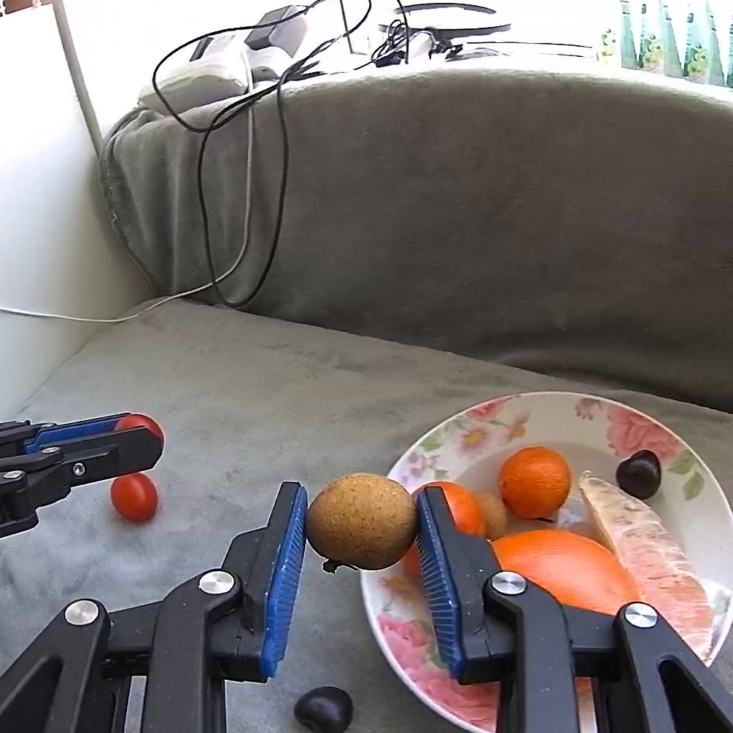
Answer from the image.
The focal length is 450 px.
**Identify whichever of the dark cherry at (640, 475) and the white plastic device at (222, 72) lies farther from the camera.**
The more distant is the white plastic device.

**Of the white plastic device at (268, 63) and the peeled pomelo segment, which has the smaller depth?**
The nearer one is the peeled pomelo segment.

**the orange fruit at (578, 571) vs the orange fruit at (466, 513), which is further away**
The orange fruit at (466, 513).

